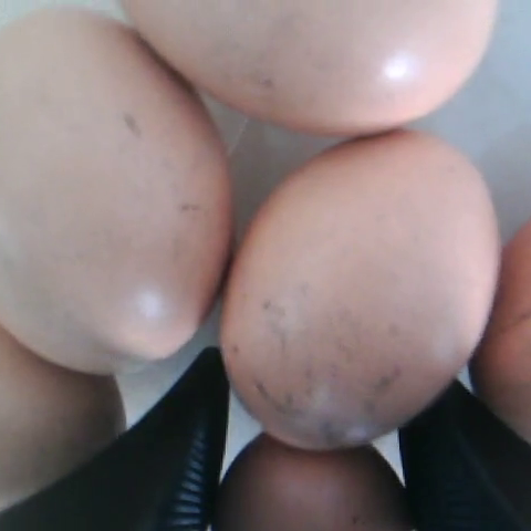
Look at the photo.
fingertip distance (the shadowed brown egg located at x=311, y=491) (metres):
0.034
